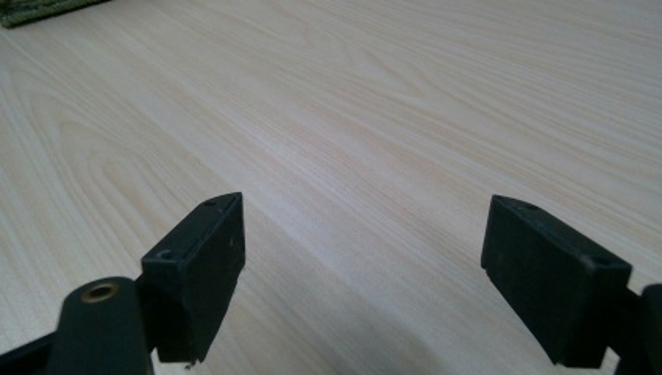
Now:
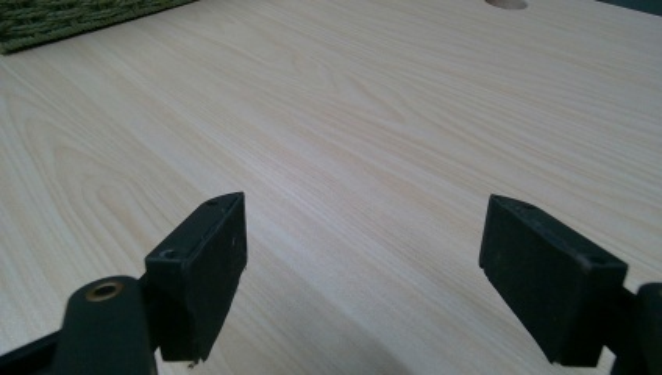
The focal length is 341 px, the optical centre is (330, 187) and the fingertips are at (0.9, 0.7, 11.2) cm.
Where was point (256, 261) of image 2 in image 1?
[267, 241]
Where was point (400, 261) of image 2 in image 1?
[420, 242]
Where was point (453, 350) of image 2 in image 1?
[477, 336]
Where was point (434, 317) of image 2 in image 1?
[457, 301]
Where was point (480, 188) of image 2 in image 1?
[503, 165]
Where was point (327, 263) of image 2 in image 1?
[342, 242]
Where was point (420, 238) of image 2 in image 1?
[441, 217]
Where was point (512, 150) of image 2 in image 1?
[539, 126]
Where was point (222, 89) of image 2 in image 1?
[232, 63]
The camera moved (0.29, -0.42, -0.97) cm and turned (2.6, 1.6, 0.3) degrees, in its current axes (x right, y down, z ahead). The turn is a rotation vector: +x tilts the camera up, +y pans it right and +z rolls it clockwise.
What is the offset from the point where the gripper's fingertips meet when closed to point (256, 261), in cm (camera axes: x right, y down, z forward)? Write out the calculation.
Match in image 1: (267, 241)
Lens distortion: small
With the camera's turn undone = (267, 241) rotated by (-2.6, -1.6, -0.3) degrees = (257, 258)
Parallax in y = 258 − 261 = -3 px, too small to triangulate
Estimated depth ≈ 16.1 cm
Right of the camera = (x − centre x) × depth ÷ focal length = (256 − 330) × 16.1 ÷ 341 = -3.5 cm
Down from the camera = (y − centre y) × depth ÷ focal length = (261 − 187) × 16.1 ÷ 341 = 3.5 cm
From the fingertips = (right, down, depth) − fingertips = (-3.5, 3.5, 16.1) − (0.9, 0.7, 11.2) = (-4.4, 2.8, 4.9) cm
Would the fingertips close on that exact spot? no
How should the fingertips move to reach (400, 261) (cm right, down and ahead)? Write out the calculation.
Match in image 1: (420, 242)
Lens distortion: small
With the camera's turn undone = (420, 242) rotated by (-2.6, -1.6, -0.3) degrees = (411, 257)
Parallax in x = 411 − 400 = 11 px
Pixels from centre = 411 − 330 = 81 px
Depth = (focal length × move right − pixels from centre × move ahead) ÷ parallax = (341 × 0.29 − 81 × (-0.97)) ÷ 11 = (98.89 − (-78.57)) ÷ 11 = 177.46 ÷ 11 = 16.1 cm
Right of the camera = (x − centre x) × depth ÷ focal length = (400 − 330) × 16.1 ÷ 341 = 3.3 cm
Down from the camera = (y − centre y) × depth ÷ focal length = (261 − 187) × 16.1 ÷ 341 = 3.5 cm
From the fingertips = (right, down, depth) − fingertips = (3.3, 3.5, 16.1) − (0.9, 0.7, 11.2) = (2.4, 2.8, 4.9) cm
Would the fingertips close on that exact spot? no
